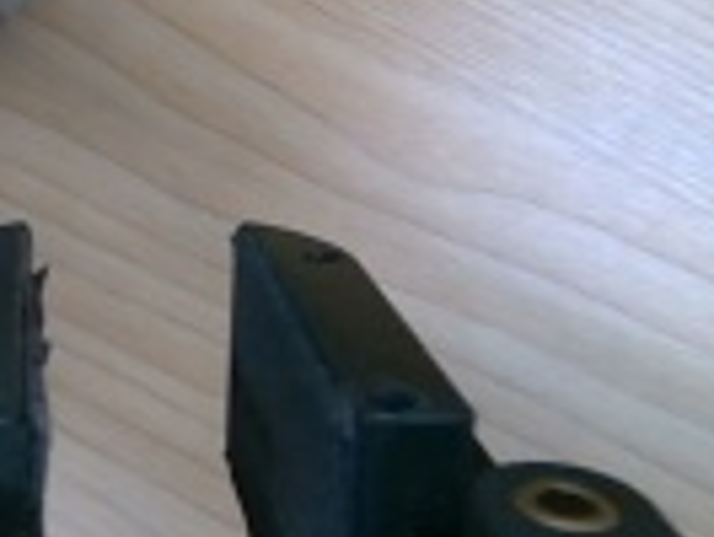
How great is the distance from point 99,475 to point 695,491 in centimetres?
9.4

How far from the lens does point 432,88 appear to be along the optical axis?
212 millimetres

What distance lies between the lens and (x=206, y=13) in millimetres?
211

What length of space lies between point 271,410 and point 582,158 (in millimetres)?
131

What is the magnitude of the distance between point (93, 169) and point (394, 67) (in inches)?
2.19

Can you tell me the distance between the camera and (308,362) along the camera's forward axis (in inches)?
3.29

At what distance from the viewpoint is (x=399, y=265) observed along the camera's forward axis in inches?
8.09

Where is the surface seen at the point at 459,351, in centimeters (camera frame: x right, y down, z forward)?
(1.5, 1.4, 20.3)

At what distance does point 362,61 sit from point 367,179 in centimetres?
2.2

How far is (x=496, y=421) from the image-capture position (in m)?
0.20

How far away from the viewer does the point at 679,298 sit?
0.21m

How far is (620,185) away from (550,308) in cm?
2.4

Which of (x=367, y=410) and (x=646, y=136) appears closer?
(x=367, y=410)

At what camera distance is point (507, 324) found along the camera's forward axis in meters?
0.20

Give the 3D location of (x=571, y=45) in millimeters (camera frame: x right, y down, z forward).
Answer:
(35, -39, 216)

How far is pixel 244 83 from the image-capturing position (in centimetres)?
20.9

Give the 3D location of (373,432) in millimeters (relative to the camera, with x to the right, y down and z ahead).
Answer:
(1, 10, 76)

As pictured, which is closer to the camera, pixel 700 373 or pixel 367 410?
pixel 367 410

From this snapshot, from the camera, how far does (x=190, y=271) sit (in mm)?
201

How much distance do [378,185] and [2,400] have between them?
13.7 cm
